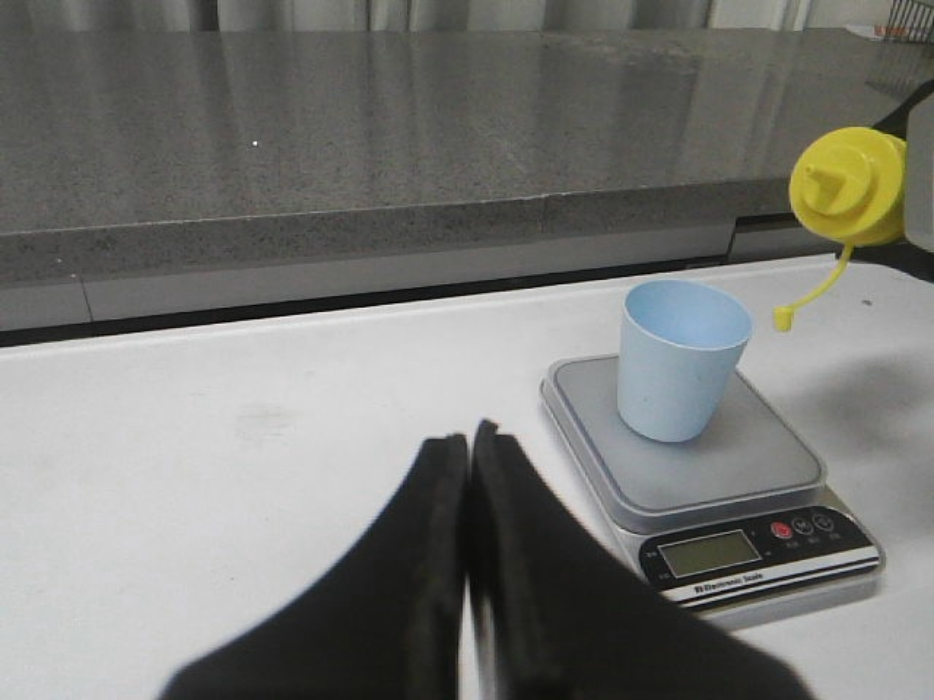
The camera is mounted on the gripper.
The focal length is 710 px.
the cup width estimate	6 cm.
